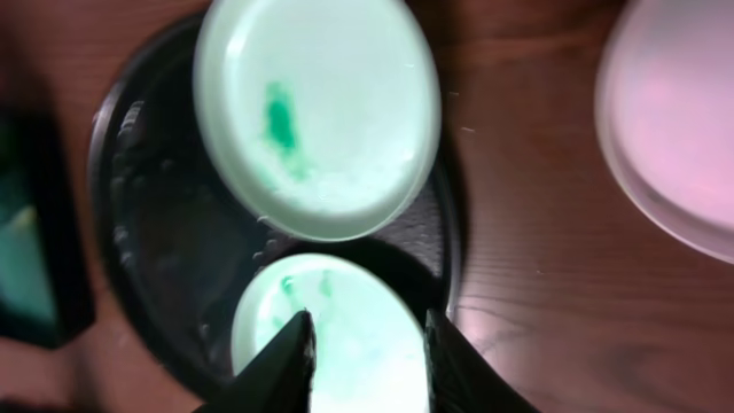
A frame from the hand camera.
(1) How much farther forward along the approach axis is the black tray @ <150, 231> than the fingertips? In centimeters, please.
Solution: Approx. 24.7 cm.
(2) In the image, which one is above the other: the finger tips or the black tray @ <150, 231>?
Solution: The black tray @ <150, 231> appears above the finger tips in the image.
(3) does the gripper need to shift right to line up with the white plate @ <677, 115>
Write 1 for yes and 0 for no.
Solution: 1
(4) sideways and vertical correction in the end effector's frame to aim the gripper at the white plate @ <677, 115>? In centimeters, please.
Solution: It's 17.3 cm to the right and 3.2 cm up.
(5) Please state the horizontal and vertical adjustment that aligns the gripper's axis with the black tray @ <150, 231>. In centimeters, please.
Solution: To center the black tray @ <150, 231> on the tool axis, the gripper moves 21.1 cm to the left and 10.3 cm down.
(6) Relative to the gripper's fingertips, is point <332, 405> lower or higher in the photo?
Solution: In the photo, point <332, 405> appears lower than the gripper's fingertips.
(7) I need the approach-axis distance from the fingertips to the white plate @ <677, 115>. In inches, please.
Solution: 5.3 in or so.
